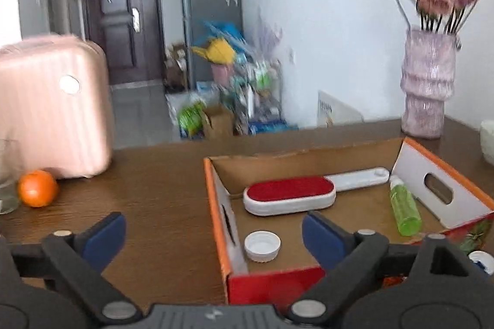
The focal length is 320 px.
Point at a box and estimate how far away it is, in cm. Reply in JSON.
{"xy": [218, 119], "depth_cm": 242.2}
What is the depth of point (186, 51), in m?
3.180
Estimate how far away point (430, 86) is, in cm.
58.3
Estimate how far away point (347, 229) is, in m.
0.383
